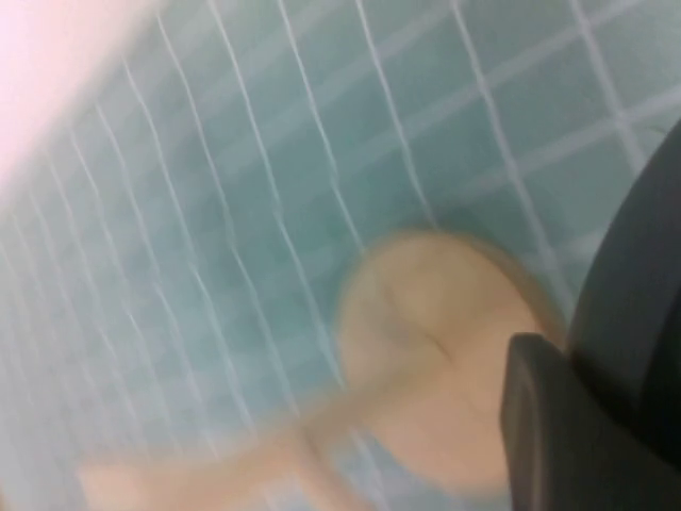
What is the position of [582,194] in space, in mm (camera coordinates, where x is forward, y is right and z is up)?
(267, 103, 28)

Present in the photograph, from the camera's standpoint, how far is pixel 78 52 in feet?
1.61

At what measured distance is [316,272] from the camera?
1.240ft

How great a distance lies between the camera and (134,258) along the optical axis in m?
0.52

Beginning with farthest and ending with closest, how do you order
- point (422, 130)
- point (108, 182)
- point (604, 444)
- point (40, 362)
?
point (40, 362), point (108, 182), point (422, 130), point (604, 444)

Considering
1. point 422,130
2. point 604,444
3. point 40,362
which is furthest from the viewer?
point 40,362

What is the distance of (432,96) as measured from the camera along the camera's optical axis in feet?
1.02

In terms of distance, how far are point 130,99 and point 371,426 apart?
1.015 feet

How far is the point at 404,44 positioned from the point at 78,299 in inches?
16.07

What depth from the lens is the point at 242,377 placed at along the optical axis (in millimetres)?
439

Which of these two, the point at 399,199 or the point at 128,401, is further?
the point at 128,401

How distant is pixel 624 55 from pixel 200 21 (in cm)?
27.7

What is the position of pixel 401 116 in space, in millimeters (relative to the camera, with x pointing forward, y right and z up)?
(325, 35, 74)

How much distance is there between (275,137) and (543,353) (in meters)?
0.31

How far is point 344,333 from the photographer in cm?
36.6

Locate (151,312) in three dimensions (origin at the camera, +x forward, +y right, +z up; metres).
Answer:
(0.509, -0.142, -0.039)

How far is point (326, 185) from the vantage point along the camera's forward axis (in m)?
0.36

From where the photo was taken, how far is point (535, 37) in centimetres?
27.5

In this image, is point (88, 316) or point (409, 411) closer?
point (409, 411)

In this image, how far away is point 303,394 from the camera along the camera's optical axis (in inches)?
15.69

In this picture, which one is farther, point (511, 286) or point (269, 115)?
point (269, 115)

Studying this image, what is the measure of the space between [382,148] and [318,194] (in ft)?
0.17

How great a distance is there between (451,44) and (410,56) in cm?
2.4
